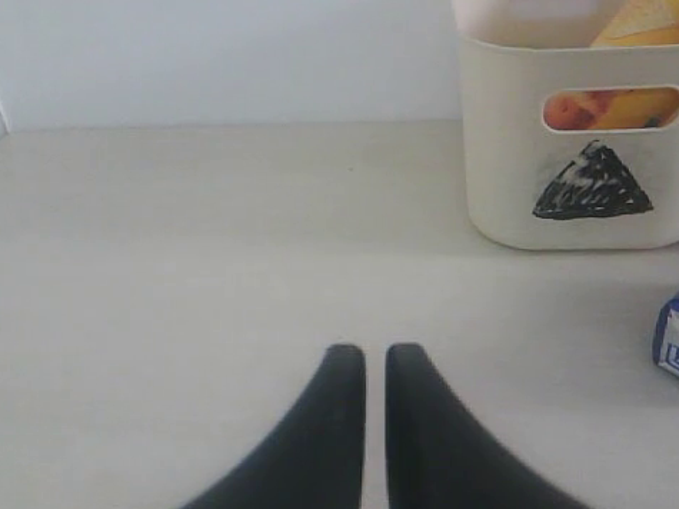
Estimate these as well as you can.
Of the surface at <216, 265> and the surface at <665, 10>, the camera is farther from the surface at <216, 265>.
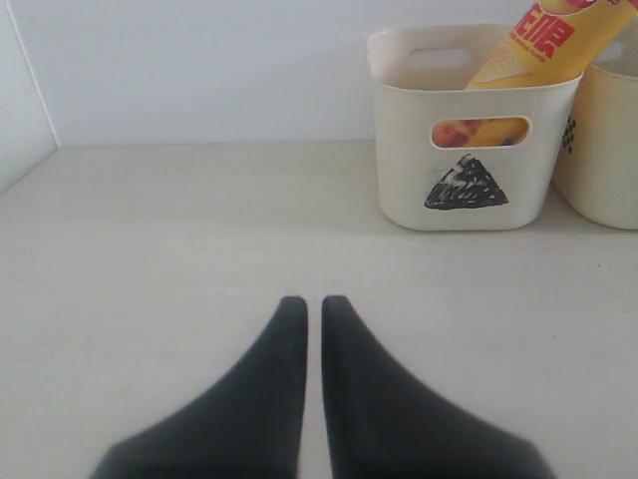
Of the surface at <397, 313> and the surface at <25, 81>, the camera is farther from the surface at <25, 81>.
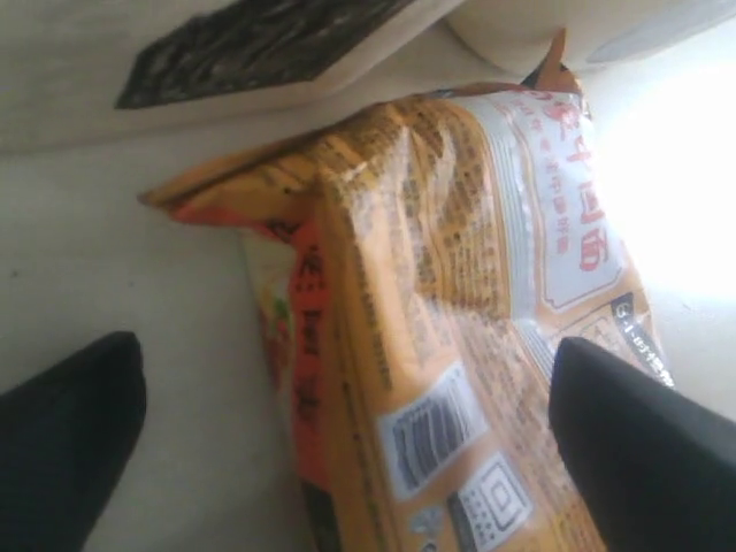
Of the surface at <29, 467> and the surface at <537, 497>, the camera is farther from the surface at <537, 497>.
